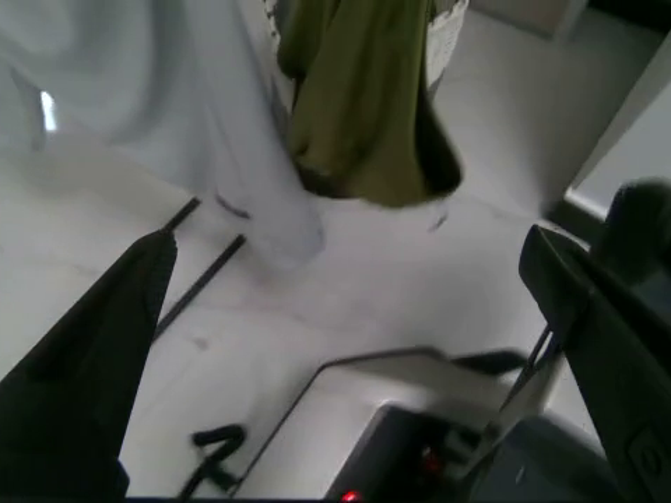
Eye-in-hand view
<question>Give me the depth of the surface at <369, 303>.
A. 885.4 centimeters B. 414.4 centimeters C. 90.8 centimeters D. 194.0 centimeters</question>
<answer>C. 90.8 centimeters</answer>
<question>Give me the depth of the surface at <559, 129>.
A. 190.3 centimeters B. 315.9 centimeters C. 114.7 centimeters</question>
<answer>C. 114.7 centimeters</answer>
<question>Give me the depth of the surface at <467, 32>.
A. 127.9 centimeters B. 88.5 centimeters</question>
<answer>A. 127.9 centimeters</answer>
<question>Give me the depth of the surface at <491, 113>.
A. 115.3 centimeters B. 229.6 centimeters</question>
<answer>A. 115.3 centimeters</answer>
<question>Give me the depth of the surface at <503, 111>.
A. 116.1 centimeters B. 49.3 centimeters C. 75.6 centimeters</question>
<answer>A. 116.1 centimeters</answer>
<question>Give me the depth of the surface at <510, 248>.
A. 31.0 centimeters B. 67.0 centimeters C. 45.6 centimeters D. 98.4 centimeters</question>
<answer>D. 98.4 centimeters</answer>
